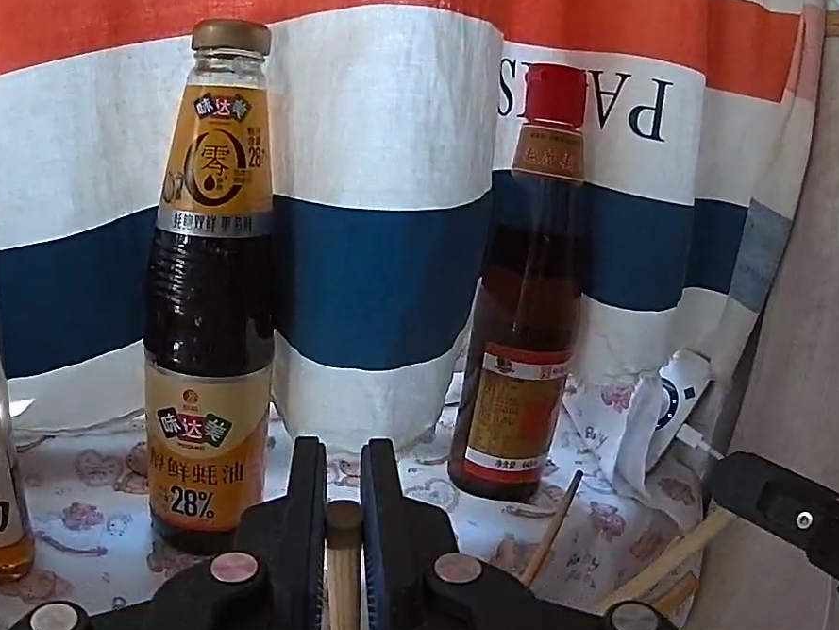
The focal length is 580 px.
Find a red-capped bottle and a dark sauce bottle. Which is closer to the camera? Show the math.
Red-capped bottle: pixel (528, 285), depth ≈ 31.1 cm
Dark sauce bottle: pixel (209, 285), depth ≈ 23.4 cm
Compare the depths: 23.4 < 31.1
Answer: dark sauce bottle
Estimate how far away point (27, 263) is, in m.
0.235
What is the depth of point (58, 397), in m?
0.268
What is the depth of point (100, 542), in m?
0.260
